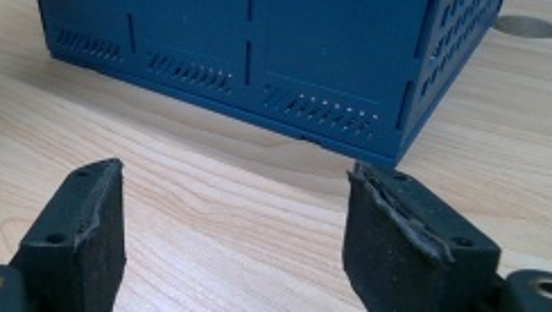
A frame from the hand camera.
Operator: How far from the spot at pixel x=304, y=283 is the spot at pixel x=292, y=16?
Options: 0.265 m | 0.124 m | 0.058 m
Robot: 0.124 m
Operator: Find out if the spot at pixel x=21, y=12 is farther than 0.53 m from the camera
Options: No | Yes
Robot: No
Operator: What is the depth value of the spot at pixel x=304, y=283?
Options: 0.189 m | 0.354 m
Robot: 0.189 m
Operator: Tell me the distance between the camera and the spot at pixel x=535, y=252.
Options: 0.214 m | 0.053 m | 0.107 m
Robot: 0.214 m
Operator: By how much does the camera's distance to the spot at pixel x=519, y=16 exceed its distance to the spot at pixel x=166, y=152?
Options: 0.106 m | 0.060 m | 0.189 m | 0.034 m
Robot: 0.189 m
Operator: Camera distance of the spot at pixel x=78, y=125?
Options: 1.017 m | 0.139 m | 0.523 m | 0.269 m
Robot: 0.269 m
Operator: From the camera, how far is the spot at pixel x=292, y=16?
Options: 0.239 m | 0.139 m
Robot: 0.239 m
